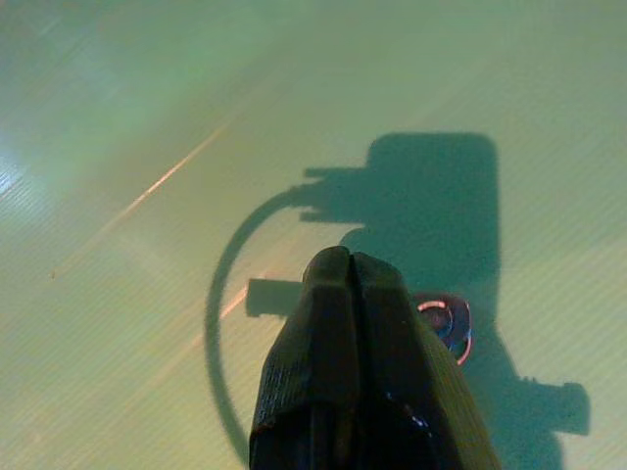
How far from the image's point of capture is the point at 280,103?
173mm

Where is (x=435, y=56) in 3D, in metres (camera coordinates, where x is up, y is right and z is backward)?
(0.073, 0.049, -0.161)

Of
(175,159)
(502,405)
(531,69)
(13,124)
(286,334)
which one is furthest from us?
(13,124)

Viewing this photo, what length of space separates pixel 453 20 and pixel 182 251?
0.485 feet

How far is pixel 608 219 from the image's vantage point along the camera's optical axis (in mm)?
128

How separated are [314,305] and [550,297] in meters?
0.092

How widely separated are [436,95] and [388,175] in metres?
0.039

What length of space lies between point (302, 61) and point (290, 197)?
2.61 inches

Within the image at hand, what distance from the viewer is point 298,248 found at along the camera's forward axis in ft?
0.490

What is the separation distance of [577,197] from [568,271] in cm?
2.6

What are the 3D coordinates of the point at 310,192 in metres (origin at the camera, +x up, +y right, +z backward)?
(0.016, -0.002, -0.156)

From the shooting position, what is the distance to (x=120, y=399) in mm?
148

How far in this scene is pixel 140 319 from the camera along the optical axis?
15.6cm

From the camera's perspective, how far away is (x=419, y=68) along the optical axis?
0.528 ft

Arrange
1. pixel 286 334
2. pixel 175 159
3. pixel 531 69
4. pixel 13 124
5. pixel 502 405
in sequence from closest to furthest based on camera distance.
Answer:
pixel 286 334, pixel 502 405, pixel 531 69, pixel 175 159, pixel 13 124

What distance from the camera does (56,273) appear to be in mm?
173

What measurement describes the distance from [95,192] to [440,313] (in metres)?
0.160

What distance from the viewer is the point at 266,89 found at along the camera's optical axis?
0.580ft

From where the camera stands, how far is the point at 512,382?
0.121 metres

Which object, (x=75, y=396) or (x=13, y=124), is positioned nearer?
(x=75, y=396)

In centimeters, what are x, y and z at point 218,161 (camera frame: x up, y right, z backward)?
(3.2, -4.2, -17.1)

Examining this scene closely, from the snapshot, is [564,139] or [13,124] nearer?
[564,139]

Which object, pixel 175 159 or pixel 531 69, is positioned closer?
pixel 531 69
